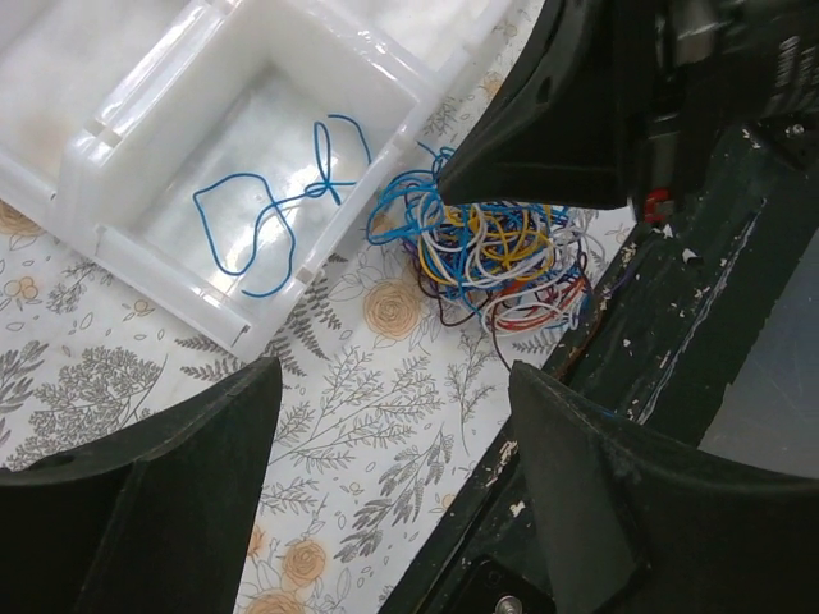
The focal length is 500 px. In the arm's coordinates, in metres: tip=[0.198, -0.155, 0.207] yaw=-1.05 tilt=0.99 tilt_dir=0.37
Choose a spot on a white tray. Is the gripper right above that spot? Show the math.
White tray: at (137, 101)
Going straight down, the gripper lands at: (334, 365)
Error right in the picture ~ -0.107 m
Error up in the picture ~ 0.129 m
Picture right, in the arm's axes = (cos(yaw), sin(yaw)) = (cos(-1.05), sin(-1.05)) = (0.498, -0.867)
Picture up, in the arm's axes = (-sin(yaw), cos(yaw)) = (0.867, 0.498)
Move = error right * picture right + error up * picture up = -0.107 * (0.498, -0.867) + 0.129 * (0.867, 0.498) = (0.059, 0.157) m
New position = tip + move = (0.198, -0.155) + (0.059, 0.157) = (0.257, 0.002) m
Distance to move = sqrt(0.059**2 + 0.157**2) = 0.168 m
Lined up (within 0.02 m)? 0.168 >= 0.02, so no
